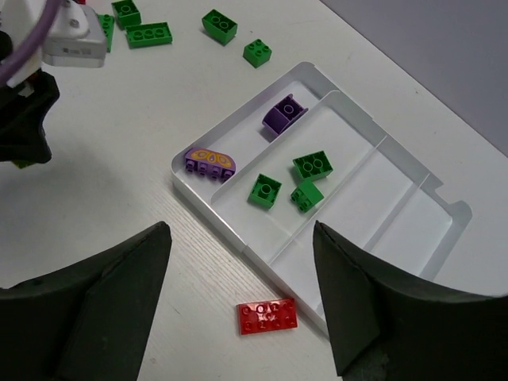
### Could you tell me the width of the red lego at x=274, y=315?
3.1 cm

### Estimate the true distance between the shallow white plastic divided tray at x=382, y=202 and the red lego at x=274, y=315.
22.4 cm

### How long does the red lego at x=274, y=315 measure from end to end?
6.5 cm

